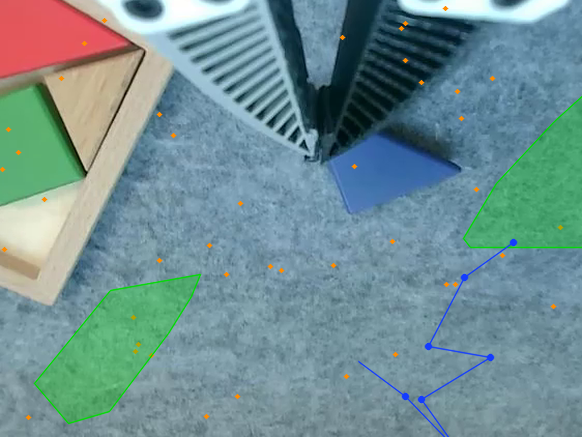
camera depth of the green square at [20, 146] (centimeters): 16.5
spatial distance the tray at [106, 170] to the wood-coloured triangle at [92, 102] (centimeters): 2.5
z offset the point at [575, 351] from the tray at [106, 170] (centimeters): 6.5
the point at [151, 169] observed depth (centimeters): 18.2
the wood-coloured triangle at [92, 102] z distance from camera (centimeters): 16.2
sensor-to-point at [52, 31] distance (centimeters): 15.2
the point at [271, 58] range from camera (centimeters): 8.9
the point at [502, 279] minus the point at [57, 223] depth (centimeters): 3.0
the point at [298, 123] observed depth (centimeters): 11.2
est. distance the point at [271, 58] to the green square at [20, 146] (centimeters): 11.9
